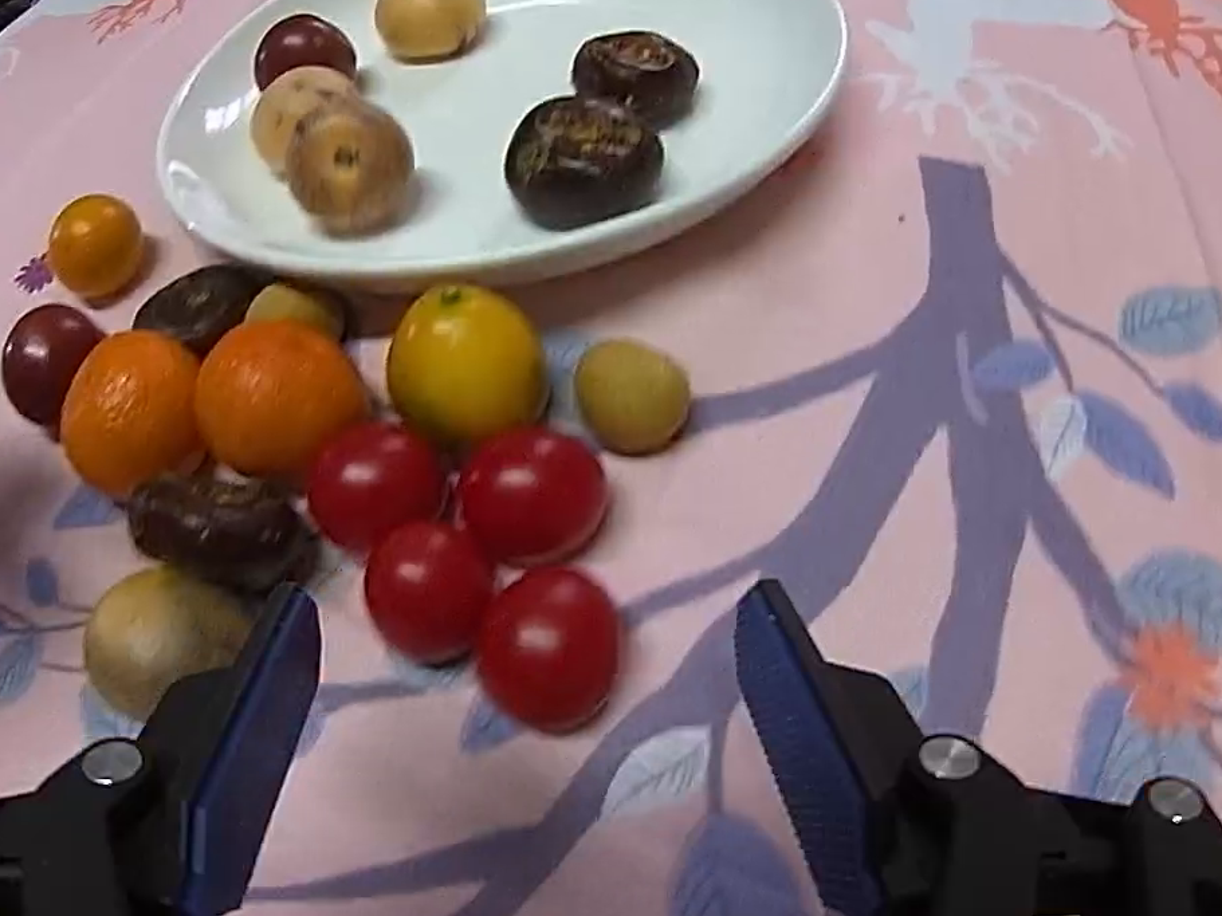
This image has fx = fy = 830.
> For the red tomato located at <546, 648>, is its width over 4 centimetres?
No.
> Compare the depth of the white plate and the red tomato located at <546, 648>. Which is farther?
Depth comparison of the white plate and the red tomato located at <546, 648>: the farther is the white plate.
